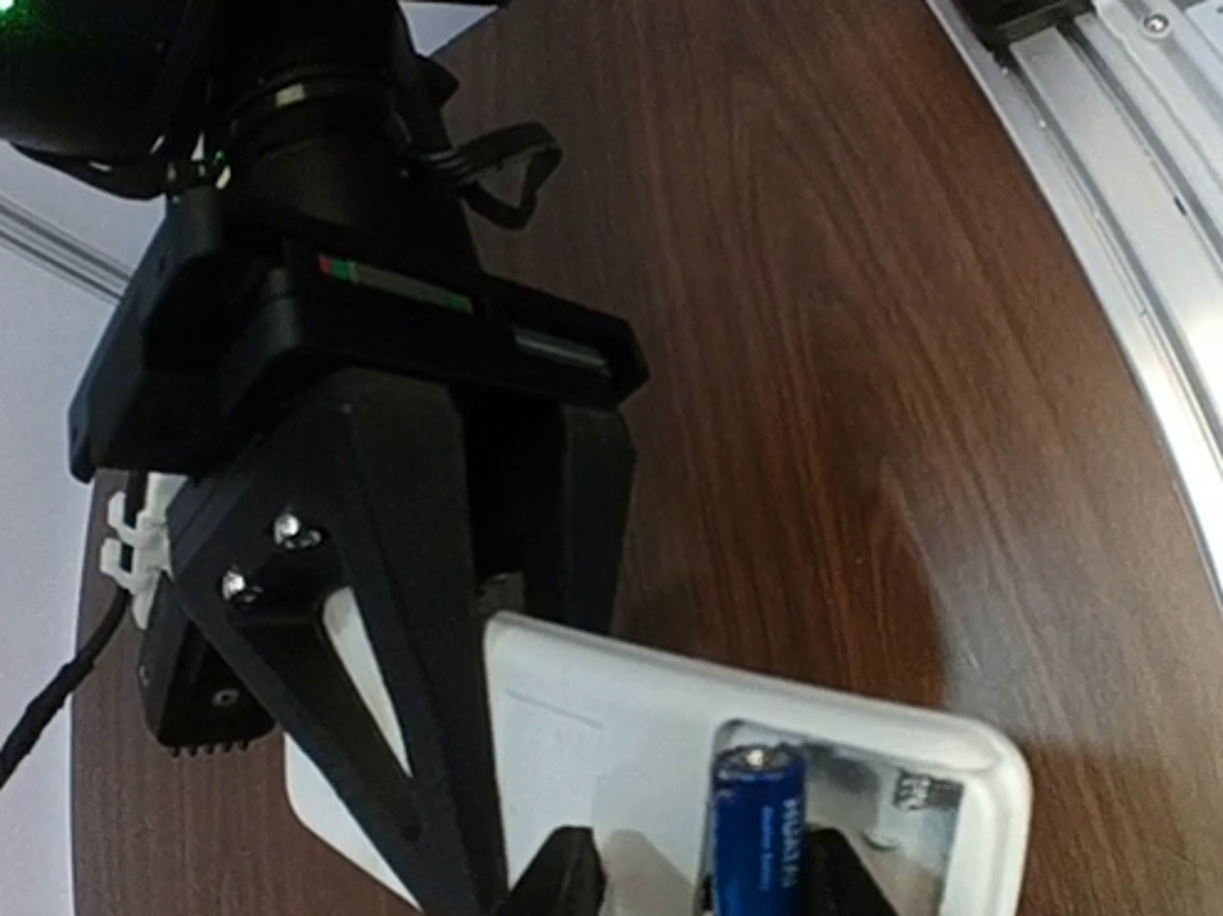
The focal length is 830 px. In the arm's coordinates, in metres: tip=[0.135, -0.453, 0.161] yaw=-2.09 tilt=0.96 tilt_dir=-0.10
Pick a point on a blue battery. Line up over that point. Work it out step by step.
Blue battery: at (756, 840)
Spot straight below the gripper: (696, 866)
Gap right in the picture ~ 0.014 m
Gap up in the picture ~ 0.004 m
Picture right, in the arm's axes = (cos(yaw), sin(yaw)) = (cos(-2.09), sin(-2.09)) = (-0.496, -0.868)
Picture up, in the arm's axes = (-sin(yaw), cos(yaw)) = (0.868, -0.496)
Move = gap right * picture right + gap up * picture up = 0.014 * (-0.496, -0.868) + 0.004 * (0.868, -0.496) = (-0.003, -0.014) m
Target = tip + move = (0.135, -0.453) + (-0.003, -0.014) = (0.132, -0.467) m
Distance to move = sqrt((-0.003)**2 + (-0.014)**2) = 0.014 m
Lined up already (within 0.02 m)? 0.014 < 0.02, so yes
